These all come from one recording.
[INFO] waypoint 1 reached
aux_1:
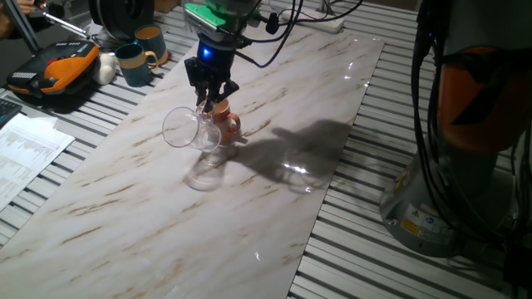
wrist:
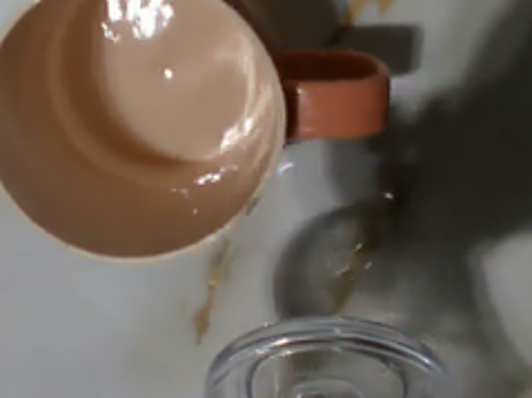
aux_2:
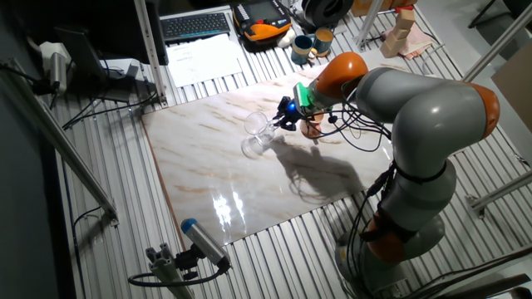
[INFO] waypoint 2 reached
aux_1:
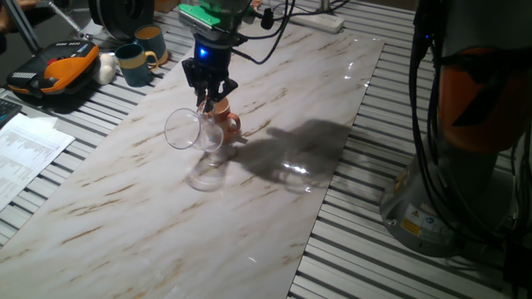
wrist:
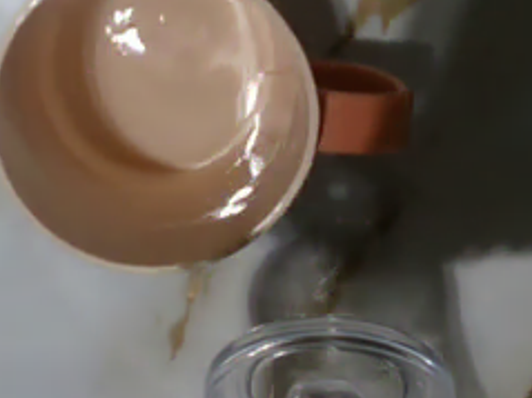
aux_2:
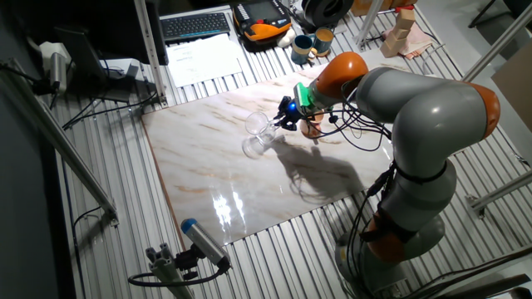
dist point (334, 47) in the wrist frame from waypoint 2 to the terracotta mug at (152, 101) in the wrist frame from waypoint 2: 6.5 cm.
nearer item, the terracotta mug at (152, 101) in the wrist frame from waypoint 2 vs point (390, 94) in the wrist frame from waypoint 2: Point (390, 94) in the wrist frame from waypoint 2.
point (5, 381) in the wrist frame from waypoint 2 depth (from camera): 38.2 cm.
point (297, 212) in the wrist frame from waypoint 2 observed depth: 36.9 cm.
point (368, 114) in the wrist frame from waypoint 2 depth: 27.1 cm.
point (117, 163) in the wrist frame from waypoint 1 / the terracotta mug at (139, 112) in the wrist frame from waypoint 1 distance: 2.2 cm.
